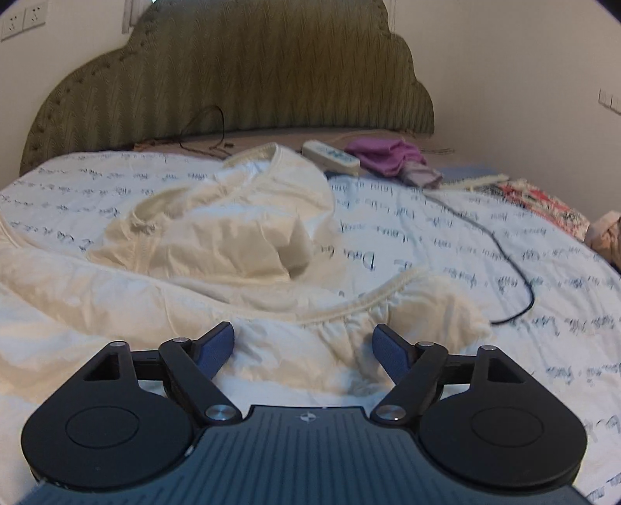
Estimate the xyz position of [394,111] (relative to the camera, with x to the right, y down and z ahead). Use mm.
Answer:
(466, -778, 1424)

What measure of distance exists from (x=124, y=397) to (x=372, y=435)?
0.06 metres

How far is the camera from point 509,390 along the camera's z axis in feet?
0.18

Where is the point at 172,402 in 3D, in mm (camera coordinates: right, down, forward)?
(-32, 34, 55)

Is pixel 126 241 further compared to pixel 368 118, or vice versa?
pixel 368 118

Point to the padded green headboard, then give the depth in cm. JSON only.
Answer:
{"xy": [233, 69], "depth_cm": 82.1}

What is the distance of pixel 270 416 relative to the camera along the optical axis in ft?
0.18

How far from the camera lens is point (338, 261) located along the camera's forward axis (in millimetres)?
292

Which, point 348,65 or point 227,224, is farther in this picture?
point 348,65

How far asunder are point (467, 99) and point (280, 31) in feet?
4.37

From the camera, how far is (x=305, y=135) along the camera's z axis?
1103 mm

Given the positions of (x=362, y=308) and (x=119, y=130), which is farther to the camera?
(x=119, y=130)

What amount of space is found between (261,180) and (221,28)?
0.83 metres

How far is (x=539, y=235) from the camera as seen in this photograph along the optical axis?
36.3 centimetres

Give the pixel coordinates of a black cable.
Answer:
(504,248)

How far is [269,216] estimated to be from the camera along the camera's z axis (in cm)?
21.5

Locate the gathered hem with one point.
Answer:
(349, 307)

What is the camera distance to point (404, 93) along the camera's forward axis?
139.5cm

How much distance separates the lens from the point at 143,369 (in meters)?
0.08

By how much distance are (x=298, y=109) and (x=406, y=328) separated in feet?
3.68
